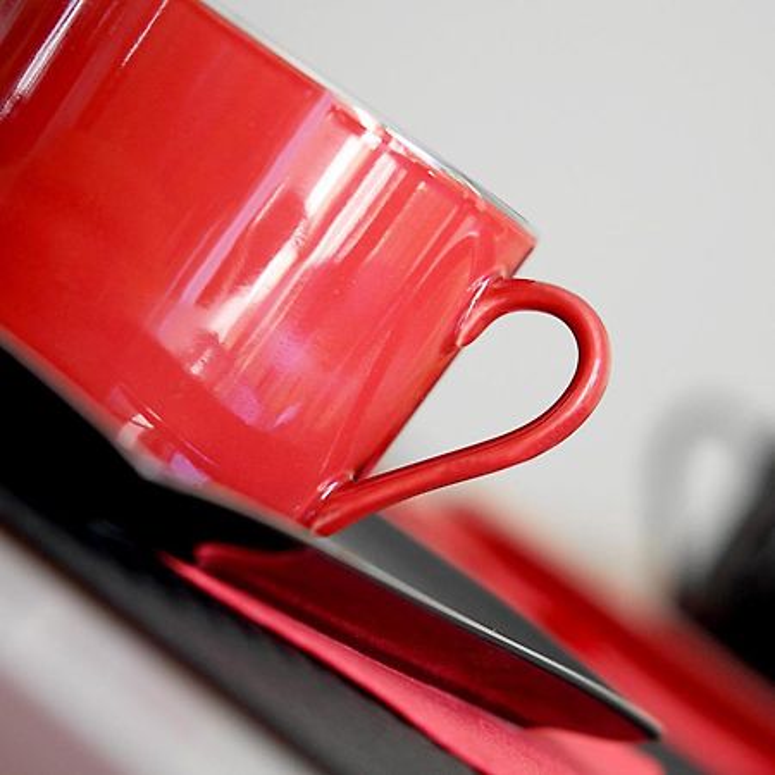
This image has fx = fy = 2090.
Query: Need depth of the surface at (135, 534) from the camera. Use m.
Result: That's 0.33 m.
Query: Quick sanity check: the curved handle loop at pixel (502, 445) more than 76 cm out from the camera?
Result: No.
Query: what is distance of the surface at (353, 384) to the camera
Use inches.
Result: The camera is 14 in from the surface at (353, 384).
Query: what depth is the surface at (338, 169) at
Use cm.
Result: It's about 35 cm away.
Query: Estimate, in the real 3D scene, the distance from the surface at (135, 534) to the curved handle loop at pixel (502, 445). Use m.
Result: About 0.08 m.
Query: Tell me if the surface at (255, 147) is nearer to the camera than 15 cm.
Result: No.
